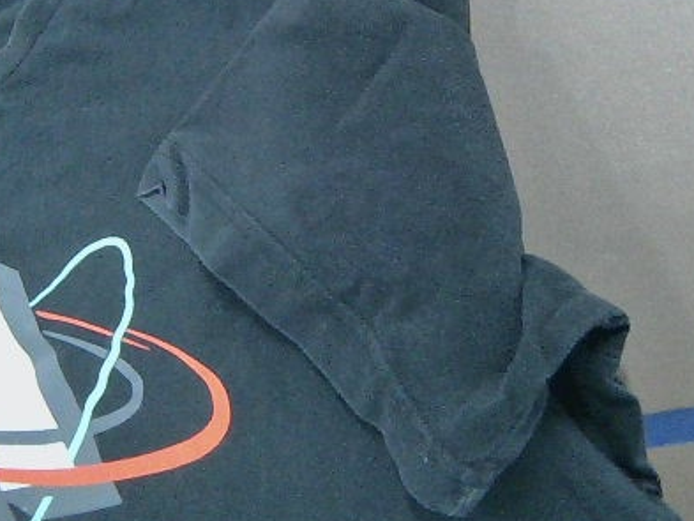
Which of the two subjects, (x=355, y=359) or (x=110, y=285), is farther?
(x=110, y=285)

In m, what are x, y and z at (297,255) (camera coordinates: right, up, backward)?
(-0.017, 0.002, -0.291)

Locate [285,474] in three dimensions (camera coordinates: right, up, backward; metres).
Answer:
(-0.021, -0.074, -0.292)

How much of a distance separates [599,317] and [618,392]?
0.027m

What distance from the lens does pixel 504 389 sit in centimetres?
23.1

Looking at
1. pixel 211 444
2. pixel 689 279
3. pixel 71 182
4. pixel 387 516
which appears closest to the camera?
pixel 689 279

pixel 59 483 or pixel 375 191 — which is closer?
pixel 375 191

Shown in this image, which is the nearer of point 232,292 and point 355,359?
point 355,359

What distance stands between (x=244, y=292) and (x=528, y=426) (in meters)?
0.117

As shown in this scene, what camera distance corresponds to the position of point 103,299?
0.339m

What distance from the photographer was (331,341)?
0.283 meters

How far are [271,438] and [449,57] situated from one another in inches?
5.82

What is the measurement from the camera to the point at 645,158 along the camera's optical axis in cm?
26.1

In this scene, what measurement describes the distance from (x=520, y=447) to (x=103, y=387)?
174 mm

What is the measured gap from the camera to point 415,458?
0.254 meters

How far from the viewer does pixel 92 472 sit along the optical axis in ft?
1.068

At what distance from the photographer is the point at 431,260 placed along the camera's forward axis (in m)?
0.263

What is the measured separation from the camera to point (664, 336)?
25.0cm

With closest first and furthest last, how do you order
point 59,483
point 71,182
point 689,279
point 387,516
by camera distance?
point 689,279 → point 387,516 → point 59,483 → point 71,182

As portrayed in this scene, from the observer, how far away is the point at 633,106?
0.870ft

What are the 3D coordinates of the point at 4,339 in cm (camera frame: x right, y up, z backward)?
(-14.5, -3.3, -35.6)

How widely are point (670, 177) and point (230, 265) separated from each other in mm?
156

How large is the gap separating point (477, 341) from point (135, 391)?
147 millimetres
